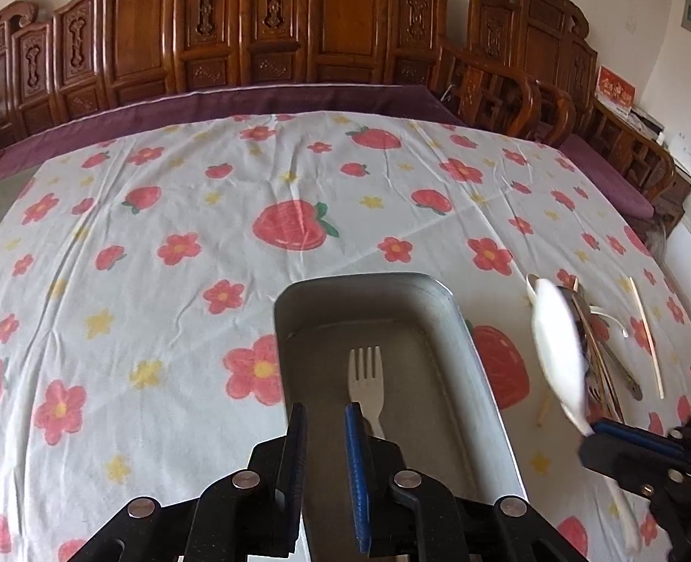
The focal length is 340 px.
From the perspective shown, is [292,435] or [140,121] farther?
[140,121]

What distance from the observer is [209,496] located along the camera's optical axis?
0.06 m

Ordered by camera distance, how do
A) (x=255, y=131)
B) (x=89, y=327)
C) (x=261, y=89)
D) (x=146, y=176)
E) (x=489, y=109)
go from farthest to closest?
1. (x=261, y=89)
2. (x=489, y=109)
3. (x=255, y=131)
4. (x=146, y=176)
5. (x=89, y=327)

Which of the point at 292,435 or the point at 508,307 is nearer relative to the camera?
the point at 292,435

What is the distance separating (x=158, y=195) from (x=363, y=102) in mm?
744

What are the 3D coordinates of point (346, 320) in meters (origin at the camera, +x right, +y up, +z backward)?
(0.000, -0.030, -0.261)

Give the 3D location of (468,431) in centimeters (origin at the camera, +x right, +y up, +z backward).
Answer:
(8.6, -10.0, -20.8)

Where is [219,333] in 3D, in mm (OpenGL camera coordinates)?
(-96, -38, -248)

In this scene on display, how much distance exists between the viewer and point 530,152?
59.4 centimetres

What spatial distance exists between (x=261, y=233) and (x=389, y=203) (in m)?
0.15

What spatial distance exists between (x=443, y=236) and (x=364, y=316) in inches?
5.94

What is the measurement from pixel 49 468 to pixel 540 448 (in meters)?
0.38

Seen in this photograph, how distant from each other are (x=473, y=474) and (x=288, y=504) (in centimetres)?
18.0

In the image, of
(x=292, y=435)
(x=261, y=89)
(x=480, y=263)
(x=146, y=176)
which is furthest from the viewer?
(x=261, y=89)

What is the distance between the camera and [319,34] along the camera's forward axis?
3.050 ft

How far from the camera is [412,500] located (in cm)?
6.6

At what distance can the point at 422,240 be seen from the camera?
34.6 centimetres

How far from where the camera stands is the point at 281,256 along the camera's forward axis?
0.31 m

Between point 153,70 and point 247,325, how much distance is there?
113.0 centimetres

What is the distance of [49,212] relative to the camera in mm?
333

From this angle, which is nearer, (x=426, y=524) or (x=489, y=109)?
(x=426, y=524)

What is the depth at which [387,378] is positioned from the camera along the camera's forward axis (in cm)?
23.9

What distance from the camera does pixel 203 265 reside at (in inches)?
11.46
